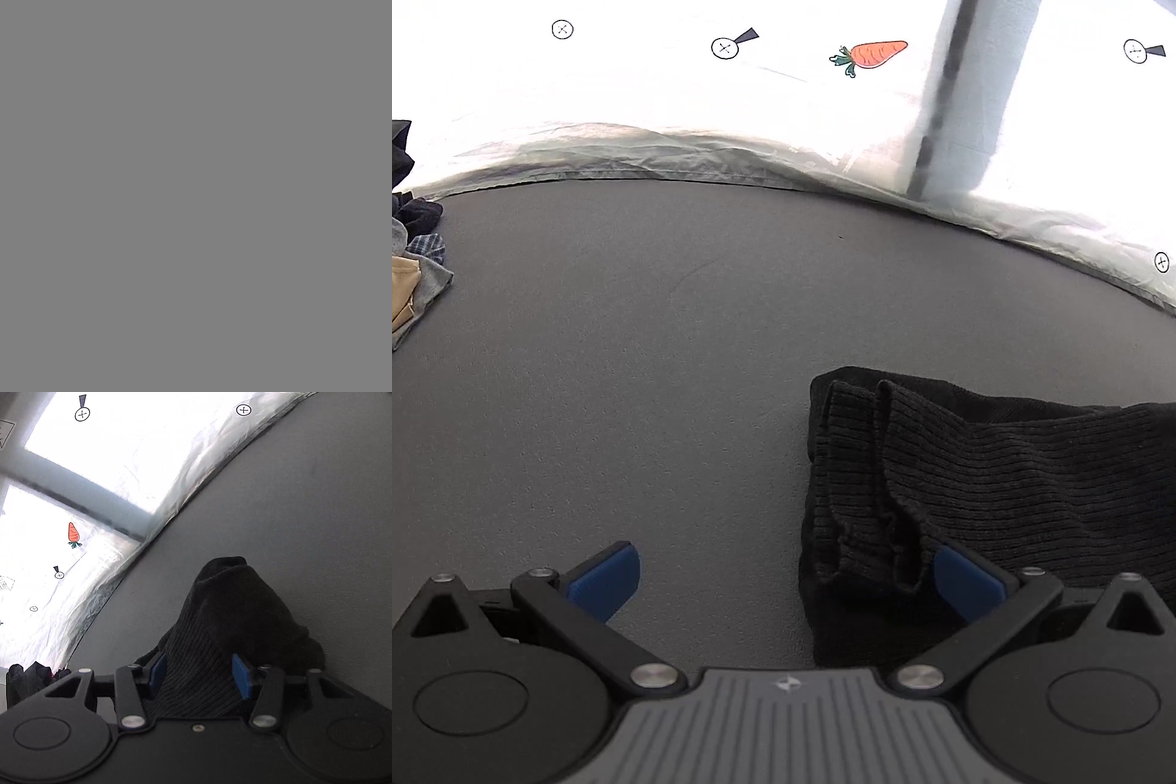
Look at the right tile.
Which is farther out, the black knit garment seen at x=1017, y=483 or the grey table seen at x=680, y=339?
the grey table
Find the distance between the grey table seen at x=680, y=339 and the black knit garment seen at x=1017, y=483. I need it in inches. Roughly is fine.
9 in
Is the spot at pixel x=710, y=142 nearer than 30 in to the camera or not?
yes
What depth would a depth sensor at the camera report for the spot at pixel x=839, y=81 (inches)? Roughly is fine.
14 in
Which is farther away in this picture, the spot at pixel x=732, y=577 or the spot at pixel x=461, y=153?
the spot at pixel x=461, y=153
what is distance between the spot at pixel x=461, y=153 and the spot at pixel x=839, y=81
I need it in inches. Roughly is fine.
19 in
